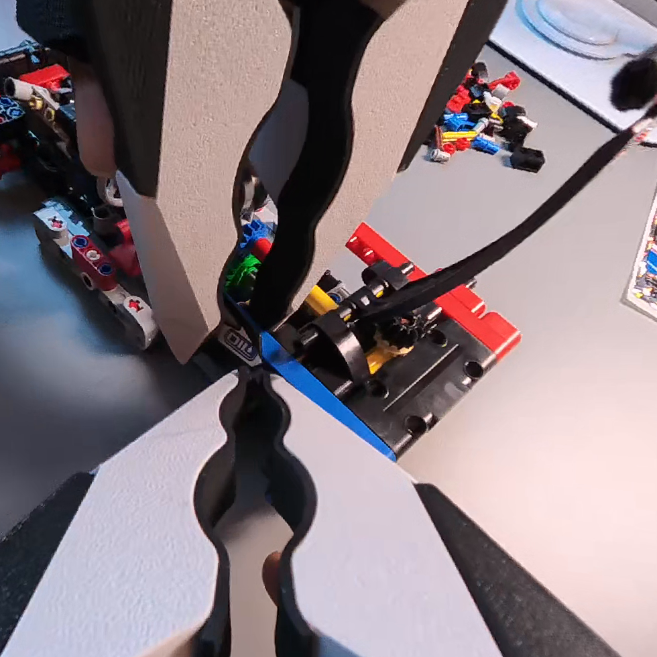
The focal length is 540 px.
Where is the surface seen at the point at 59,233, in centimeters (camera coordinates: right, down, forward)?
(-10.5, -3.6, 20.7)

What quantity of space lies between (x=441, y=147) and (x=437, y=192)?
0.108ft

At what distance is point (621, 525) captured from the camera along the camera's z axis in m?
0.22

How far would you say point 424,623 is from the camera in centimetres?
6.7

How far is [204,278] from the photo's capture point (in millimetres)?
131

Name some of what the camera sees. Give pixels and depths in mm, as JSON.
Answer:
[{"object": "white mat", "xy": [590, 48], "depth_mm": 458}, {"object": "lego car model", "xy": [396, 340], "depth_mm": 172}]

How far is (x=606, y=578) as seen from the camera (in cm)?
20.5

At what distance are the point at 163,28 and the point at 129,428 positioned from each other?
0.429ft

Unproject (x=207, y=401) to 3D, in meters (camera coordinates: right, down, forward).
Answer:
(-0.027, 0.016, 0.113)

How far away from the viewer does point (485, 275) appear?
0.955 feet

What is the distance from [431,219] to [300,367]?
0.559 feet

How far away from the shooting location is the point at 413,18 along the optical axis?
0.12m

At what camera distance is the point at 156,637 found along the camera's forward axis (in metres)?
0.06

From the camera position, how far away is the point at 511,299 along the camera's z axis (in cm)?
28.5
